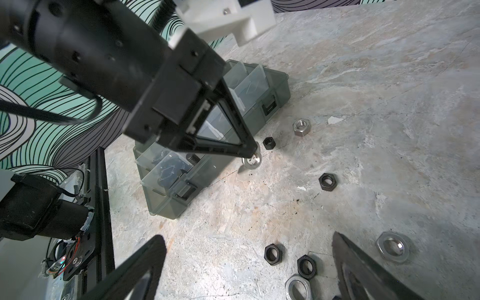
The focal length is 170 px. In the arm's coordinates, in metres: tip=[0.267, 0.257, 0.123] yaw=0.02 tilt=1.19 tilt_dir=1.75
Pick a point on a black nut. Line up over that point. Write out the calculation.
Black nut: at (327, 177)
Where the gripper would land: (288, 268)
Gap right in the image ≈ 0.065 m
Gap up in the image ≈ 0.084 m
Image right, in the arm's axes = (cos(yaw), sin(yaw)) = (cos(0.02), sin(0.02)) = (1.000, 0.020)
Image up, in the arm's axes = (-sin(yaw), cos(yaw)) = (-0.020, 1.000)
Move = gap right * image right + gap up * image up = 0.065 * (1.000, 0.020) + 0.084 * (-0.020, 1.000) = (0.063, 0.085) m
Goal = tip + move = (0.267, 0.257) + (0.063, 0.085) = (0.330, 0.342) m
Length of the move = sqrt(0.063^2 + 0.085^2) = 0.106 m
Already lined up (within 0.02 m)? 0.106 >= 0.02, so no
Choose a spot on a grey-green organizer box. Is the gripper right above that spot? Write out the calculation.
Grey-green organizer box: at (167, 204)
Where the gripper would land: (288, 268)
Gap right in the image ≈ -0.157 m
Gap up in the image ≈ 0.077 m
Image right, in the arm's axes = (cos(yaw), sin(yaw)) = (cos(0.02), sin(0.02)) = (1.000, 0.020)
Image up, in the arm's axes = (-sin(yaw), cos(yaw)) = (-0.020, 1.000)
Move = gap right * image right + gap up * image up = -0.157 * (1.000, 0.020) + 0.077 * (-0.020, 1.000) = (-0.159, 0.074) m
Goal = tip + move = (0.267, 0.257) + (-0.159, 0.074) = (0.108, 0.331) m
Length of the move = sqrt((-0.159)^2 + 0.074^2) = 0.175 m
Lined up (within 0.02 m)? 0.175 >= 0.02, so no
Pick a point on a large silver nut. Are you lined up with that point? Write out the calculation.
Large silver nut: at (302, 126)
Where the gripper would land: (288, 268)
Gap right in the image ≈ 0.053 m
Gap up in the image ≈ 0.171 m
Image right, in the arm's axes = (cos(yaw), sin(yaw)) = (cos(0.02), sin(0.02)) = (1.000, 0.020)
Image up, in the arm's axes = (-sin(yaw), cos(yaw)) = (-0.020, 1.000)
Move = gap right * image right + gap up * image up = 0.053 * (1.000, 0.020) + 0.171 * (-0.020, 1.000) = (0.050, 0.172) m
Goal = tip + move = (0.267, 0.257) + (0.050, 0.172) = (0.317, 0.429) m
Length of the move = sqrt(0.050^2 + 0.172^2) = 0.179 m
Lined up (within 0.02 m)? 0.179 >= 0.02, so no
